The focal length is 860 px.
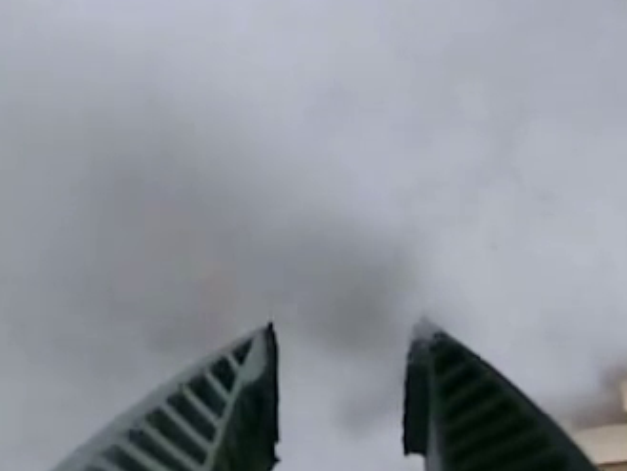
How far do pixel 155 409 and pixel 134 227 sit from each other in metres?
0.031

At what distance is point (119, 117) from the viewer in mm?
126

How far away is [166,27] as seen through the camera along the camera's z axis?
0.403ft

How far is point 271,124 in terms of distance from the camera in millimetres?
125

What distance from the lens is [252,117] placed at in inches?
4.91

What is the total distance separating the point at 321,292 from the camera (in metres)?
0.129

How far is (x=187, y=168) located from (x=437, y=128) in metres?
0.037

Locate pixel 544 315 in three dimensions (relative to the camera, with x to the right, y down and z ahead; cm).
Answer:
(3.4, 1.2, 12.9)

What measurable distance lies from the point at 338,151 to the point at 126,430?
0.160 ft

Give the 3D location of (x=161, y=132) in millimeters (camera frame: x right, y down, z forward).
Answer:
(-22, -15, 126)

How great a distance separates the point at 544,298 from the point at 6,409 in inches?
3.28

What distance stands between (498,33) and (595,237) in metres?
0.033

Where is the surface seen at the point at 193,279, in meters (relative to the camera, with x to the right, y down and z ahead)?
(-0.018, 0.007, 0.130)

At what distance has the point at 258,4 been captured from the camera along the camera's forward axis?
0.400 ft

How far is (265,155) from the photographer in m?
0.126

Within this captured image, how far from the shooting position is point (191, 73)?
124 mm

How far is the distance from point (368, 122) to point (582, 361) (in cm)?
4.8

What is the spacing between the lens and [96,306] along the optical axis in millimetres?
131
